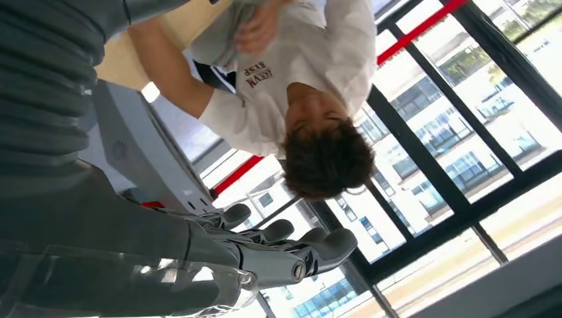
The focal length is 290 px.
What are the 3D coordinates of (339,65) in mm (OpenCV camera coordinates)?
(145, -237, 696)

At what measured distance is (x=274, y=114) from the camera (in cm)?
77.3

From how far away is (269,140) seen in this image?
2.615 feet

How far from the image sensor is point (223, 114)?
760mm

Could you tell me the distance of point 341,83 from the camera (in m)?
0.698

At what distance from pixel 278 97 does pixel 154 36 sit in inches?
12.77

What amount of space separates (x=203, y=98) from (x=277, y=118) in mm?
198

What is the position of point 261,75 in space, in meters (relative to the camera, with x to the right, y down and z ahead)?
(-0.051, -0.237, 0.775)

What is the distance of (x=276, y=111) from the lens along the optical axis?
2.528 feet

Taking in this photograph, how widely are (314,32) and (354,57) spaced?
125mm

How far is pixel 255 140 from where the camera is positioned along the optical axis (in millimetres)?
803

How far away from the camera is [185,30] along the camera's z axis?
609 mm

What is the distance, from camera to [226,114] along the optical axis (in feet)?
2.500

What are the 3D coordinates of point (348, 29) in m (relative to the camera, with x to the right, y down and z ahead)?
(0.164, -0.318, 0.676)

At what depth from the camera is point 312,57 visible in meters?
0.719
